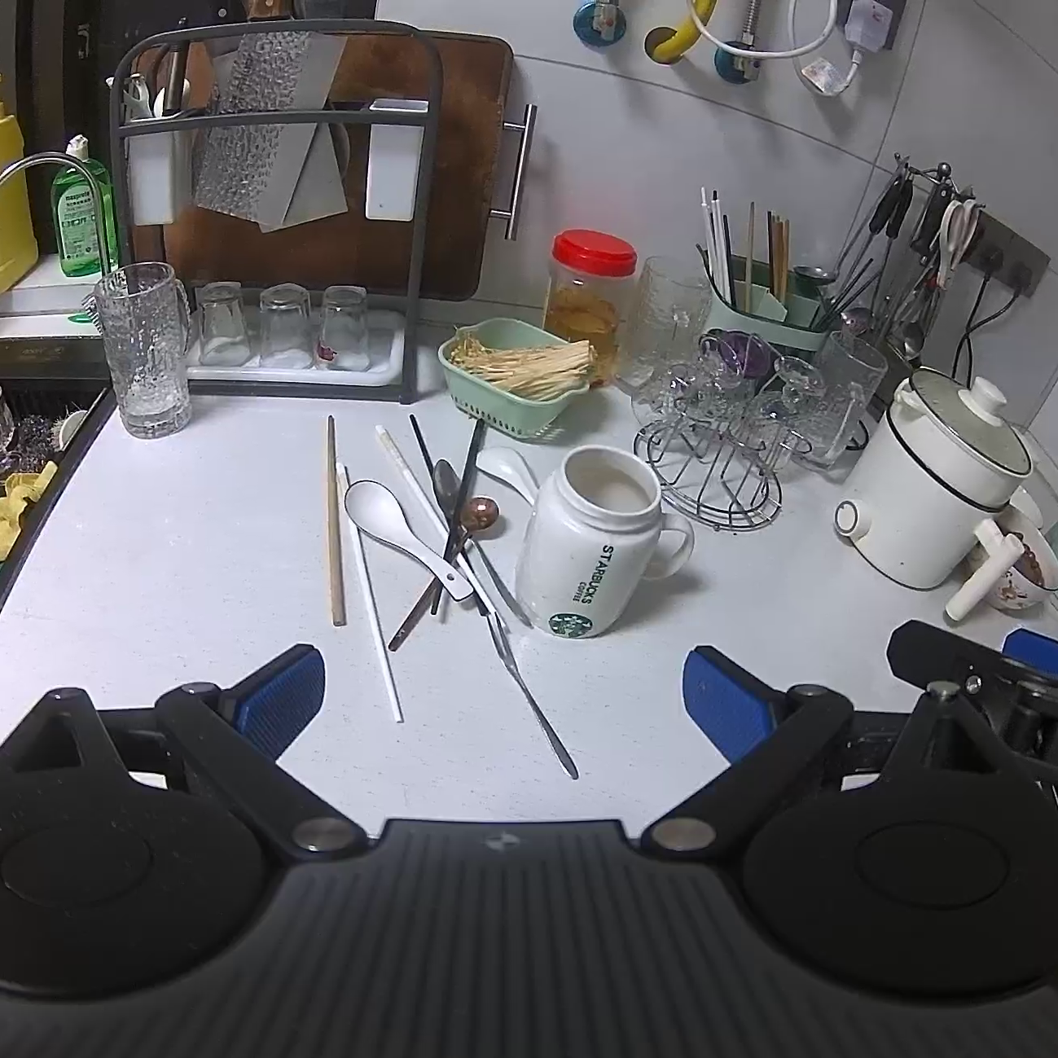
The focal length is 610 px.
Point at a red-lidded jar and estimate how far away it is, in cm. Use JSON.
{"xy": [594, 266], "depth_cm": 63.3}
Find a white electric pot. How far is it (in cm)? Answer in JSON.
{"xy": [943, 465], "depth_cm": 49.0}
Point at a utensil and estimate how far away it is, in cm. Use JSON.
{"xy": [377, 512], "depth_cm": 53.1}
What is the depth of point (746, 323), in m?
0.655
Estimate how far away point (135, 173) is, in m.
0.380
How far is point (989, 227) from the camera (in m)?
0.637
